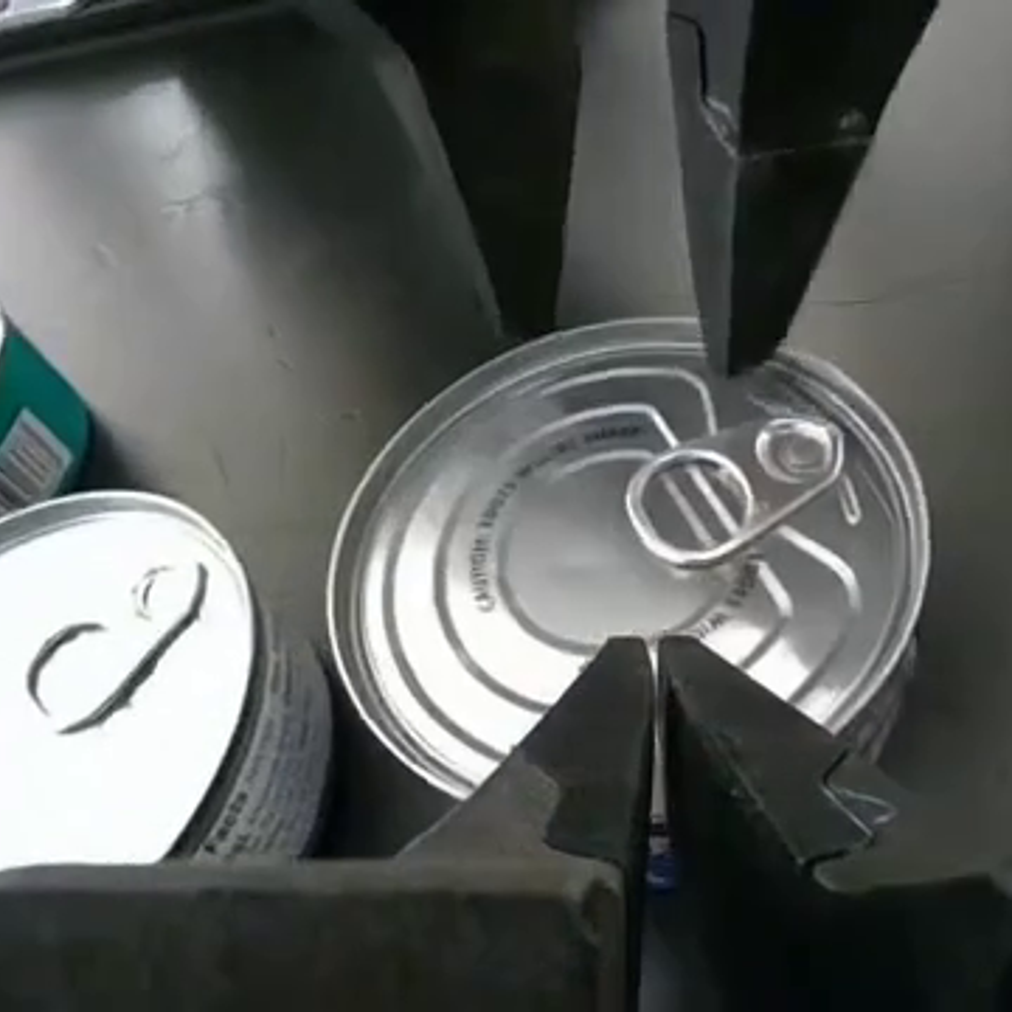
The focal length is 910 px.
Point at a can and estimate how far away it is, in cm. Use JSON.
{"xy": [60, 712], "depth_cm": 12.9}
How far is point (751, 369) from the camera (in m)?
0.14
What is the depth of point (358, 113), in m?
0.28
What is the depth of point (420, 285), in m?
0.22
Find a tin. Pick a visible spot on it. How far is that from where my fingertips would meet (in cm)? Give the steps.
Where the fingertips would meet: at (654, 673), depth ≈ 11.0 cm
Tin: at (608, 496), depth ≈ 13.4 cm
Forward = object depth − fingertip depth = 13.4 − 11.0 = 2.4 cm
Right of the fingertips ≈ -0.4 cm
Down from the fingertips ≈ -2.2 cm
Total distance = √(forward² + right² + down²) = √(2.4² + (-0.4)² + (-2.2)²) = 3.3 cm
